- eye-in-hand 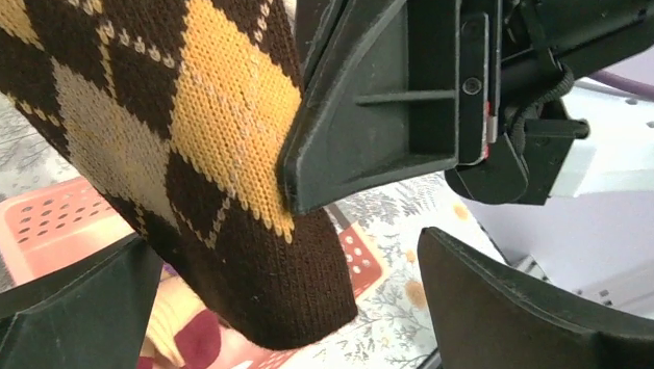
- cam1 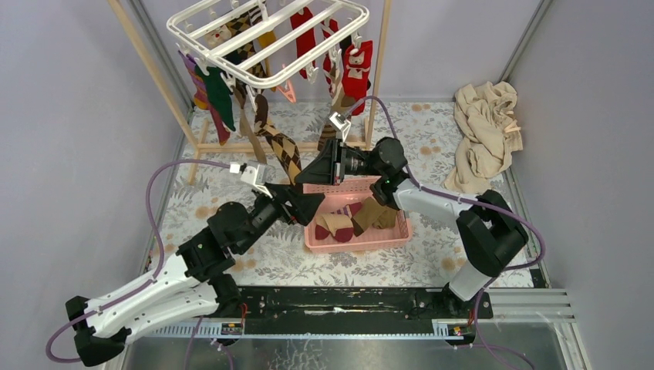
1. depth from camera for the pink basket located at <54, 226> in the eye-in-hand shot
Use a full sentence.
The z-distance from the camera to the pink basket located at <54, 226> in the eye-in-hand shot is 35.3cm.
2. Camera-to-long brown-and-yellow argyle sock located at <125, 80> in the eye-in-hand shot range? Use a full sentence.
The camera's distance to the long brown-and-yellow argyle sock located at <125, 80> in the eye-in-hand shot comes out to 8.3cm.
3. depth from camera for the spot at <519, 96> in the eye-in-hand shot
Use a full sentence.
Seen from the camera, the spot at <519, 96> in the eye-in-hand shot lies at a depth of 24.0cm.
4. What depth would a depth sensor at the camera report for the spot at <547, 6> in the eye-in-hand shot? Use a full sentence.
The distance between the lens and the spot at <547, 6> in the eye-in-hand shot is 20.4cm.
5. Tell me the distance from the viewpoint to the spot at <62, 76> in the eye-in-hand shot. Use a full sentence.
The distance between the lens and the spot at <62, 76> in the eye-in-hand shot is 8.2cm.
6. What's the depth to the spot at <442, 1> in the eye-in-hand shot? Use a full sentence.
The photo places the spot at <442, 1> in the eye-in-hand shot at a depth of 14.4cm.
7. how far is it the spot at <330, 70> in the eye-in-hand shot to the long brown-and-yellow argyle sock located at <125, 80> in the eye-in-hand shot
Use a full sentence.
The segment joining the spot at <330, 70> in the eye-in-hand shot and the long brown-and-yellow argyle sock located at <125, 80> in the eye-in-hand shot has a length of 4.8cm.
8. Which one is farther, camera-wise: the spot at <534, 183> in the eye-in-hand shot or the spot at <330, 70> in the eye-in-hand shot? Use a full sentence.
For the spot at <534, 183> in the eye-in-hand shot versus the spot at <330, 70> in the eye-in-hand shot, the deeper object is the spot at <534, 183> in the eye-in-hand shot.
